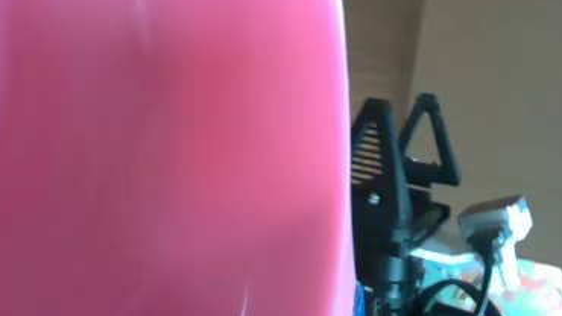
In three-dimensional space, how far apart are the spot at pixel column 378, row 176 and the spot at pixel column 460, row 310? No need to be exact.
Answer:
12 centimetres
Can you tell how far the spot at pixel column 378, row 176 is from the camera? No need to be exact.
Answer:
31 centimetres
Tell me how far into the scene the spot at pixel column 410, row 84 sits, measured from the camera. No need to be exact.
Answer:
88 centimetres
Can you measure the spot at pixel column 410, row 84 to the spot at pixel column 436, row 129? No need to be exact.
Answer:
52 centimetres
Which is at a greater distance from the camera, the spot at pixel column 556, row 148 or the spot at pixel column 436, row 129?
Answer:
The spot at pixel column 556, row 148
